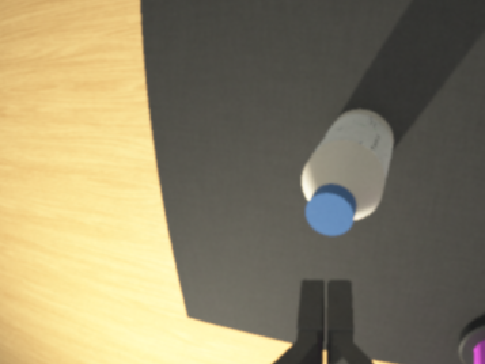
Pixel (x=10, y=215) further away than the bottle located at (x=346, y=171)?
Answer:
yes
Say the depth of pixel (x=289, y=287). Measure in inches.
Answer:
18.1
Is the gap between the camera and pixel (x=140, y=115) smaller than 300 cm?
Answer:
yes
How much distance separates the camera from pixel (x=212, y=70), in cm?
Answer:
37.7
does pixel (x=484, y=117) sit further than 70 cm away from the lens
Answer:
no
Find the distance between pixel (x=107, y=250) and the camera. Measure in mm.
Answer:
1820
